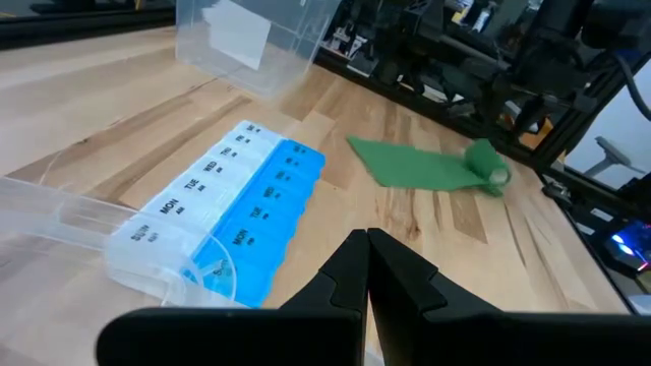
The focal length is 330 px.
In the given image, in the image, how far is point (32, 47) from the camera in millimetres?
342

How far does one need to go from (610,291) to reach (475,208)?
0.615 feet

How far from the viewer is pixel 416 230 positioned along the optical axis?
1.146 feet

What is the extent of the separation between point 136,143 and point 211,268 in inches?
6.72

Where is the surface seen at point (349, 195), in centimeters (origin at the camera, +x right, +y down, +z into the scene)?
(2.2, 1.0, 35.3)

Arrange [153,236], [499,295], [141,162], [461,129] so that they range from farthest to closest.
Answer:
[461,129]
[499,295]
[141,162]
[153,236]

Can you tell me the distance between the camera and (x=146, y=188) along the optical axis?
256 millimetres

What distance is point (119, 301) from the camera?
7.21 inches

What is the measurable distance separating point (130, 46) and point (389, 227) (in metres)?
0.404

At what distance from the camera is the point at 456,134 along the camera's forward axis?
67.0 cm

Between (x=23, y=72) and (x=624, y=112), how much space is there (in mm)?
2596

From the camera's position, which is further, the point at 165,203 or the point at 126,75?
the point at 126,75

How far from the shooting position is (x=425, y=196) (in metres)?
0.416

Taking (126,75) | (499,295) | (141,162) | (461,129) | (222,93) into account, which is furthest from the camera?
(461,129)

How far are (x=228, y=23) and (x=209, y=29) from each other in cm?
3.2

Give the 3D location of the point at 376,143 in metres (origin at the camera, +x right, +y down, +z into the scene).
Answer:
(0.071, -0.062, 0.481)

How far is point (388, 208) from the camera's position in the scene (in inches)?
14.19

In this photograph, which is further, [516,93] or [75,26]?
[516,93]

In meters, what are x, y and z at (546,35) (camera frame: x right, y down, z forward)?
(0.279, -0.194, 0.417)

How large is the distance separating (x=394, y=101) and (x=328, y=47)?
0.201 meters

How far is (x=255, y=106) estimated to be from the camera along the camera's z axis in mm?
431

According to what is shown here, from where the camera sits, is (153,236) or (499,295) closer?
(153,236)

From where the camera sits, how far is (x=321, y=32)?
1.722 feet
